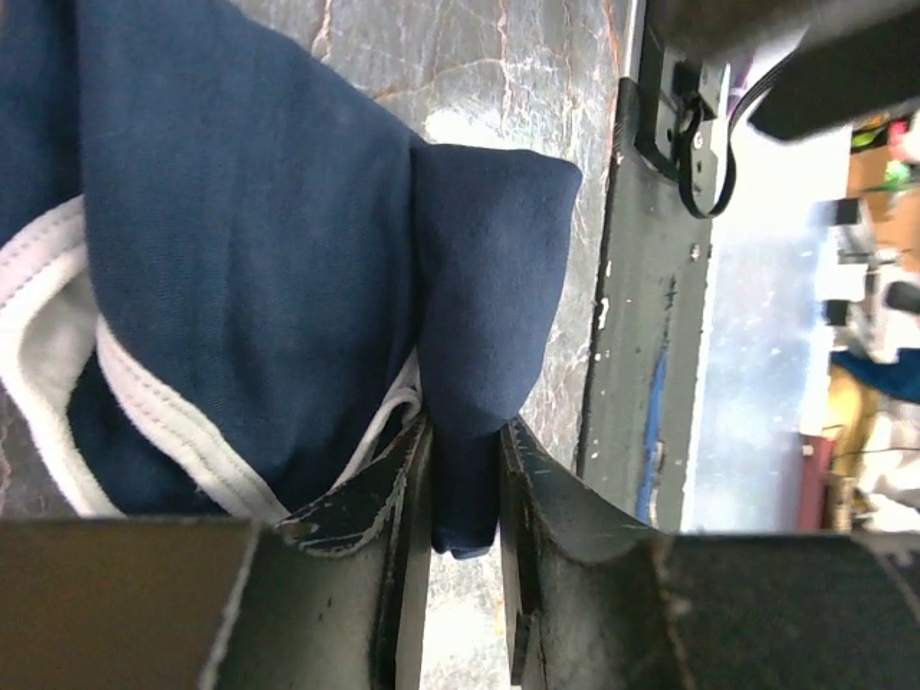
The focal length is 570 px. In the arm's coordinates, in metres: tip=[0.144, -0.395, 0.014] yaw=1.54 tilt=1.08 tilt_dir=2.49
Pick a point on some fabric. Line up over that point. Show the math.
Fabric: pixel (259, 259)
Going straight down, the gripper lands at: (451, 416)
Offset right in the image ≈ -0.055 m
Offset up in the image ≈ 0.038 m
Image right, in the arm's axes = (cos(yaw), sin(yaw)) = (cos(1.54), sin(1.54)) = (0.031, 1.000)
Image up, in the arm's axes = (-sin(yaw), cos(yaw)) = (-1.000, 0.031)
Move = offset right · image right + offset up · image up = -0.055 · (0.031, 1.000) + 0.038 · (-1.000, 0.031) = (-0.040, -0.054) m
Goal = tip + move = (0.144, -0.395) + (-0.040, -0.054) = (0.104, -0.449) m
Distance to move = √((-0.040)² + (-0.054)²) = 0.067 m
Lined up before the move (within 0.02 m)? 0.067 ≥ 0.02, so no
